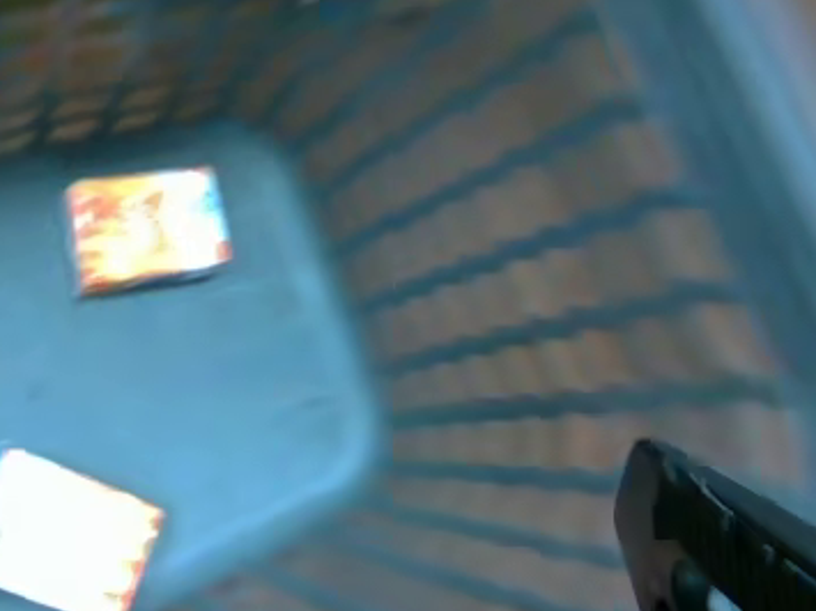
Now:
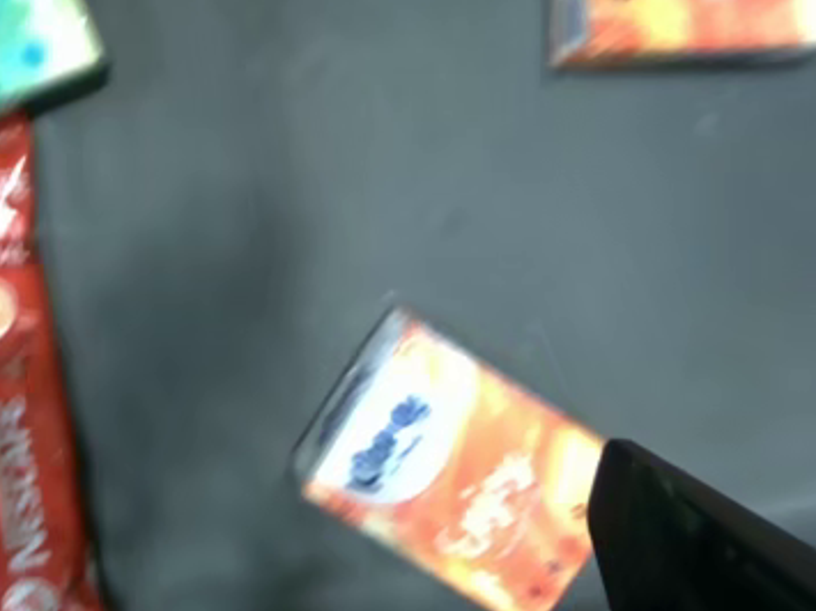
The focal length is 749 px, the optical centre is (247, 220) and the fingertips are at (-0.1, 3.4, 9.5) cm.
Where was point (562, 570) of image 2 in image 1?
[131, 582]
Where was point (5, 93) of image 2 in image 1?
out of view
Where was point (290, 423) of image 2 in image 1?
out of view
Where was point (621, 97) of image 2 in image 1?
[117, 309]
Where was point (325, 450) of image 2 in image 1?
out of view
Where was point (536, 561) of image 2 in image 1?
[118, 580]
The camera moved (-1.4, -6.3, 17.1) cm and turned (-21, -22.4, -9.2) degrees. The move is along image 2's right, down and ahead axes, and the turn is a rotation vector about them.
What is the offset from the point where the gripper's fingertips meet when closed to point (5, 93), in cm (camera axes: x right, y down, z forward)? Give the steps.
Match in image 1: out of view, so can't triangulate
Depth ≈ 18.1 cm
Right of the camera = (x - centre x) * depth / focal length = (5 - 247) * 18.1 / 749 = -5.8 cm
Down from the camera = (y - centre y) * depth / focal length = (93 - 220) * 18.1 / 749 = -3.1 cm
From the fingertips = (right, down, depth) - fingertips = (-5.8, -3.1, 18.1) - (-0.1, 3.4, 9.5) = (-5.7, -6.5, 8.6) cm
Between the fingers? no
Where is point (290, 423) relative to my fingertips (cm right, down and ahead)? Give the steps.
Match in image 1: out of view, so can't triangulate
Depth ≈ 21.4 cm
Right of the camera = (x - centre x) * depth / focal length = (290 - 247) * 21.4 / 749 = 1.2 cm
Down from the camera = (y - centre y) * depth / focal length = (423 - 220) * 21.4 / 749 = 5.8 cm
From the fingertips = (right, down, depth) - fingertips = (1.2, 5.8, 21.4) - (-0.1, 3.4, 9.5) = (1.3, 2.4, 11.9) cm
Between the fingers? no
